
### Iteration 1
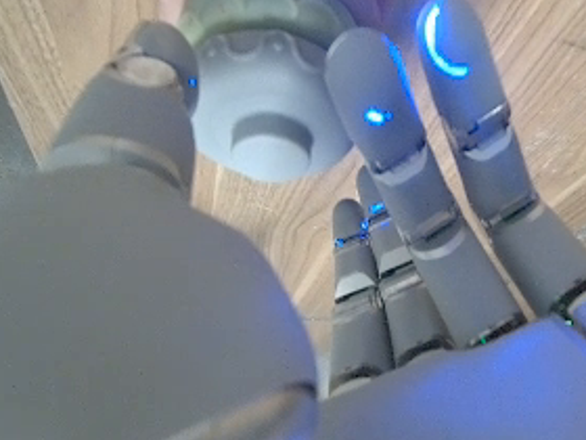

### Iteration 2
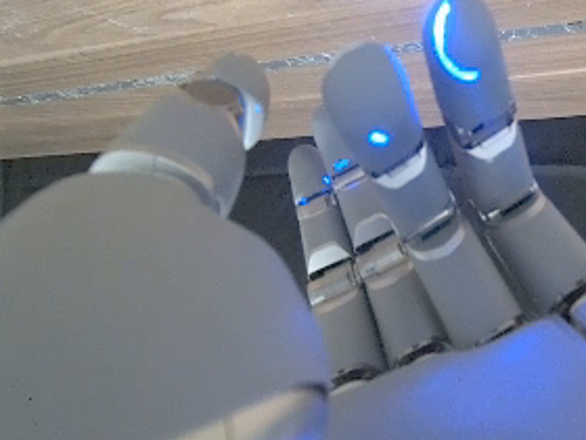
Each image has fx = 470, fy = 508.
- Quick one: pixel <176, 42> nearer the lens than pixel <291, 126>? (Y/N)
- Y
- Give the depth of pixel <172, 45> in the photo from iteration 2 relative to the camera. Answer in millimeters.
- About 422 millimetres from the camera.
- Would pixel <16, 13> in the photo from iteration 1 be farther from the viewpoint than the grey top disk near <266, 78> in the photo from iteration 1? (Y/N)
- Y
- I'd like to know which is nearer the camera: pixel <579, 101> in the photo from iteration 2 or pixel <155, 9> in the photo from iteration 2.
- It looks like pixel <155, 9> in the photo from iteration 2 is nearer.
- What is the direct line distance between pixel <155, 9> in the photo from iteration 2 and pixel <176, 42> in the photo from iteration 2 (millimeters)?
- It's about 54 millimetres.
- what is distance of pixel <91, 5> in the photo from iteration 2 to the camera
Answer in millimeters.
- About 367 millimetres.
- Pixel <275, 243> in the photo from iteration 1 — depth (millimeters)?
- Approximately 468 millimetres.
